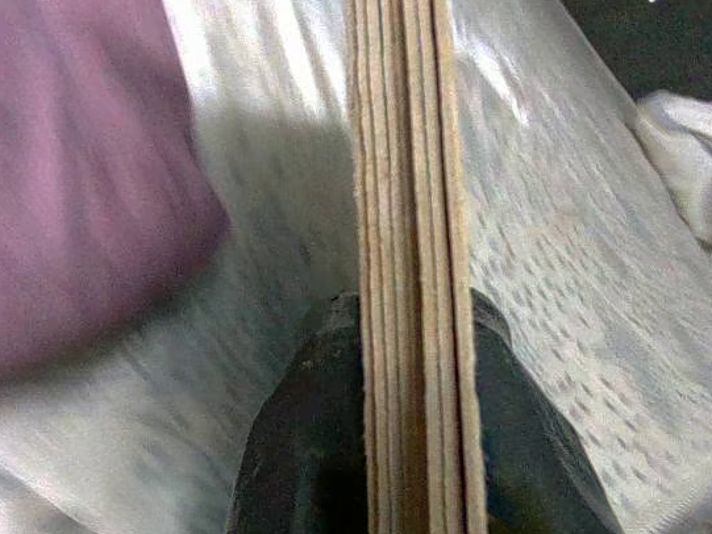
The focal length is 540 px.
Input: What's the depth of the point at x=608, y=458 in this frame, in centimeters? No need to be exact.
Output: 23
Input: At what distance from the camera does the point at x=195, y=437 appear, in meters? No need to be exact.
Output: 0.11
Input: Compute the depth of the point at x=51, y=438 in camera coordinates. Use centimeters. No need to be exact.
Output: 10
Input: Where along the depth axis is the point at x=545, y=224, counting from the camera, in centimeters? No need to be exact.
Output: 34
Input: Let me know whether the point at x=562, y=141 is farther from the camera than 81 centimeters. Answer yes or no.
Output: no
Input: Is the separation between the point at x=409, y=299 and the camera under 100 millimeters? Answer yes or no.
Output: yes
